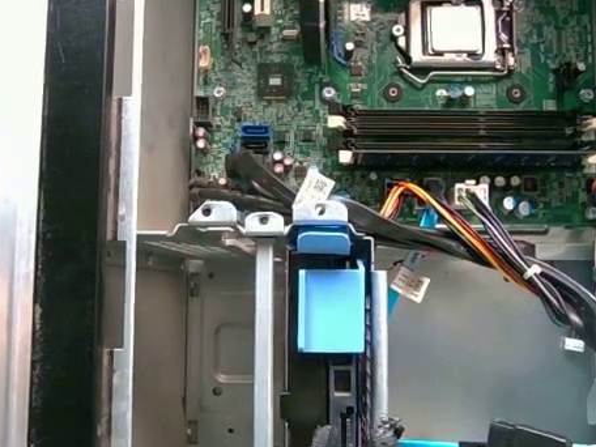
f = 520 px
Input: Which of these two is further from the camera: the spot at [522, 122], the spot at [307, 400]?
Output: the spot at [522, 122]
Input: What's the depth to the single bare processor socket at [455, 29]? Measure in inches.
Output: roughly 12.3 inches
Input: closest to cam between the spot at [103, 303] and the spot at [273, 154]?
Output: the spot at [103, 303]
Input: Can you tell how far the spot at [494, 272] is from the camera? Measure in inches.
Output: roughly 12.4 inches
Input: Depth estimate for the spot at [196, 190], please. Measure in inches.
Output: roughly 11.1 inches
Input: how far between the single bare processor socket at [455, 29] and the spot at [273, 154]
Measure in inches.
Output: roughly 5.3 inches
